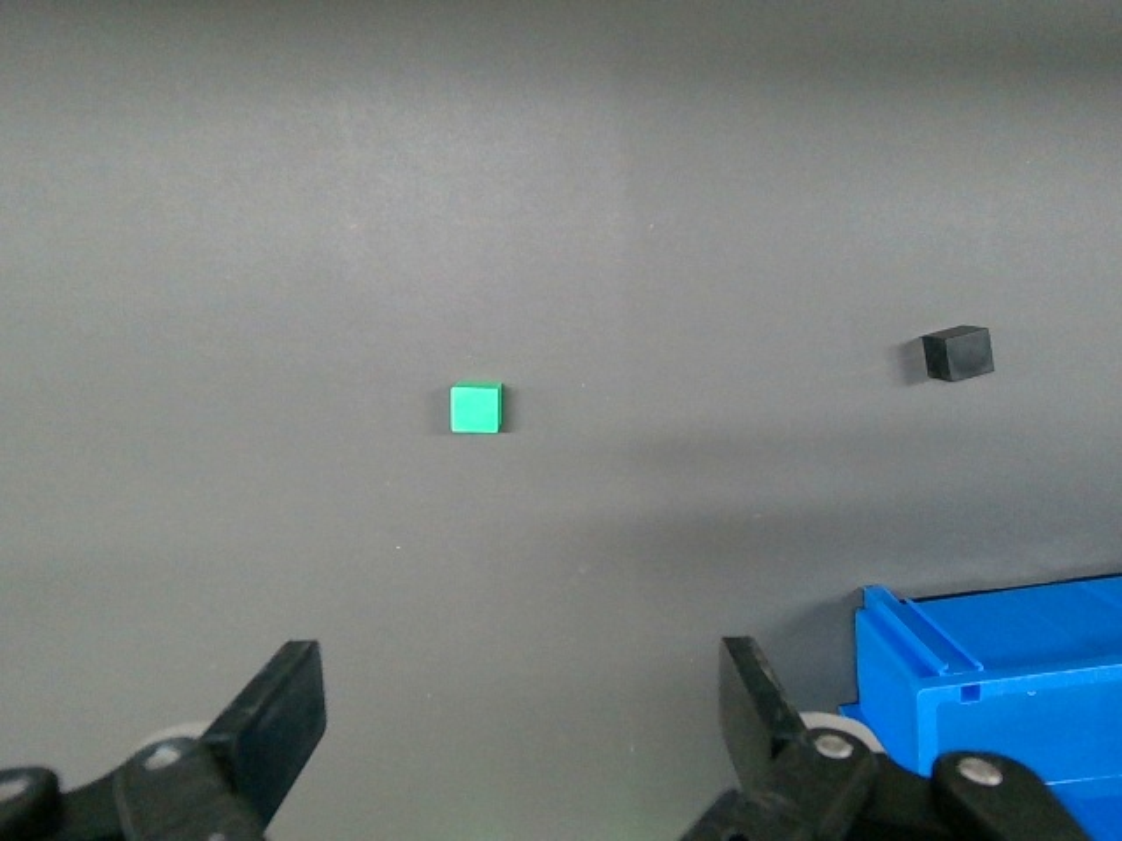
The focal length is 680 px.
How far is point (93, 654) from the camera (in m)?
0.609
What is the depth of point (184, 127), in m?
0.513
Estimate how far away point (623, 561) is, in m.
0.589
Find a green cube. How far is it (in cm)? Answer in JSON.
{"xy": [477, 402], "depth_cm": 52.6}
